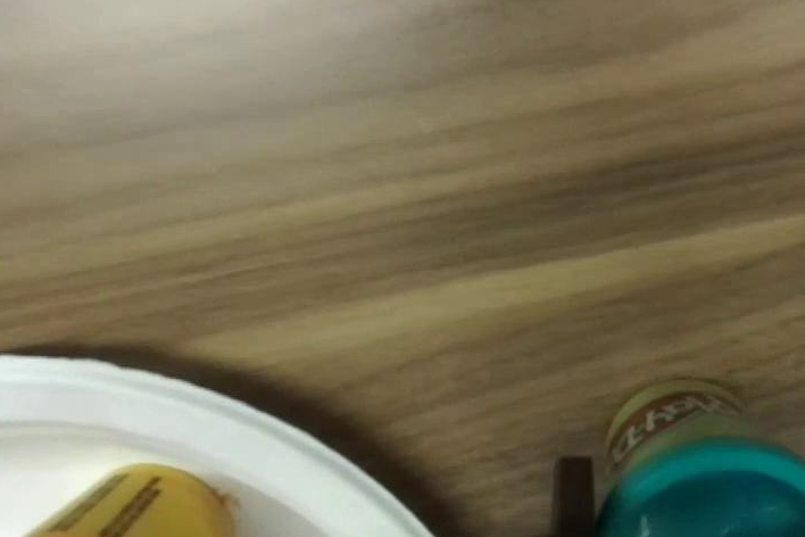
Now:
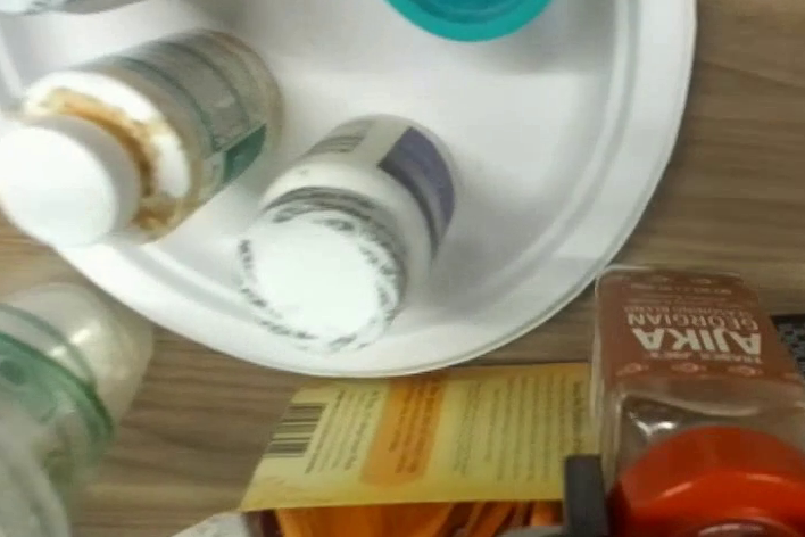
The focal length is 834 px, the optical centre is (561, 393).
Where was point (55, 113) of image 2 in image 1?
out of view
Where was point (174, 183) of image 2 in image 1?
out of view
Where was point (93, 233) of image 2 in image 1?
out of view
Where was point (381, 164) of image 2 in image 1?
out of view
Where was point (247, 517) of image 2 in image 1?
out of view
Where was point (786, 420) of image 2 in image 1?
out of view
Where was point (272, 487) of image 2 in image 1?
out of view
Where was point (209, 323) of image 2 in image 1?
out of view
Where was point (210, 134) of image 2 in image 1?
out of view
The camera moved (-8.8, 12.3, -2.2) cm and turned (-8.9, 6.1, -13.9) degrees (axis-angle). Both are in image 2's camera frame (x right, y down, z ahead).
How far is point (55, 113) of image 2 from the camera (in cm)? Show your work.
In image 1: out of view, so can't triangulate
Depth by eye ≈ 18.8 cm
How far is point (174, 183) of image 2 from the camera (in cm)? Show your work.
In image 1: out of view, so can't triangulate
Depth by eye ≈ 19.7 cm
